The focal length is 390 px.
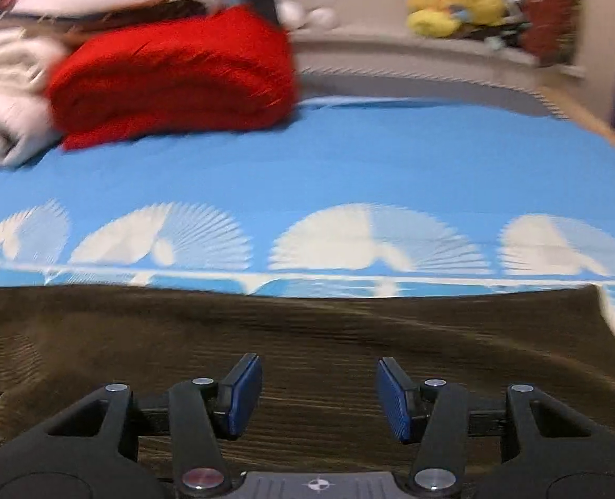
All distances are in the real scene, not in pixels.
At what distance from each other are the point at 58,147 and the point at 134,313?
78.0 cm

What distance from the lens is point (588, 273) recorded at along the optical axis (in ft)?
1.489

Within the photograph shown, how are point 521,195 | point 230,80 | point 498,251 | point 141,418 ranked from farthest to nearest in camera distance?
point 230,80
point 521,195
point 498,251
point 141,418

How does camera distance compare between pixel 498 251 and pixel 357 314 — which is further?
pixel 498 251

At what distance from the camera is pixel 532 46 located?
1102mm

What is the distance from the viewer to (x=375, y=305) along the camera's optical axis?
405 millimetres

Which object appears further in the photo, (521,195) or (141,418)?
(521,195)

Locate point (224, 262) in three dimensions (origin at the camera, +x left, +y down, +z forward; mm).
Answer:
(106, 16, 497)

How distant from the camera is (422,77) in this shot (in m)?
1.191

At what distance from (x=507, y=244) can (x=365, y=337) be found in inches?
11.18

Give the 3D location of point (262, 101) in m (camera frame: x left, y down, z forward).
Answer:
(0.096, -0.311, 0.784)

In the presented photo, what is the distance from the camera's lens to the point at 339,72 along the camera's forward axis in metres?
1.217

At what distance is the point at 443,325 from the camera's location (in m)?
0.368

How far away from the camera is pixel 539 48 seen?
107.3cm

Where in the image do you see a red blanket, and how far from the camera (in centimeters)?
(176, 78), 72.6 centimeters

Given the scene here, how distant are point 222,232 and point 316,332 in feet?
0.787

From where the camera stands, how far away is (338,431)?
29.8cm

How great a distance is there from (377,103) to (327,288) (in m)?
0.690
